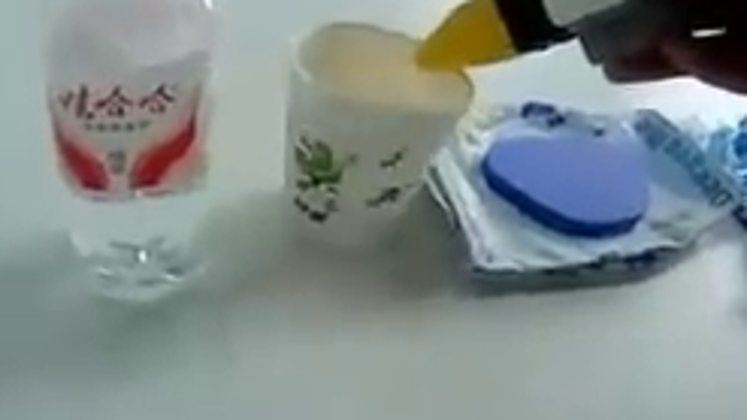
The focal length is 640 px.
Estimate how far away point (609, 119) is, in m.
0.385
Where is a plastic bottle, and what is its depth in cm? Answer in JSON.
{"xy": [131, 7], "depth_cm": 14.8}
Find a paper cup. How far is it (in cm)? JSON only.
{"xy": [373, 119], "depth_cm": 21.6}
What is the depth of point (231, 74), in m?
0.346
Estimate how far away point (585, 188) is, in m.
0.327
